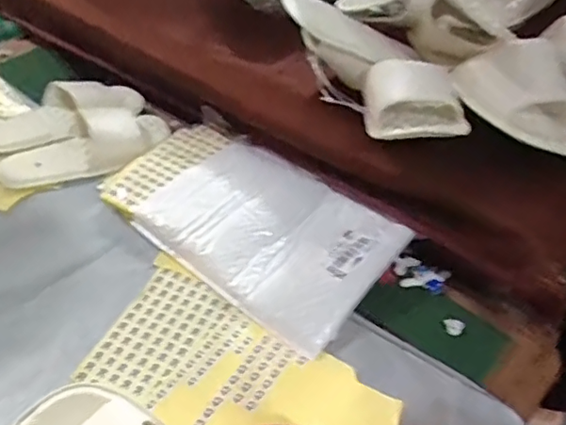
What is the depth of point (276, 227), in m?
0.64
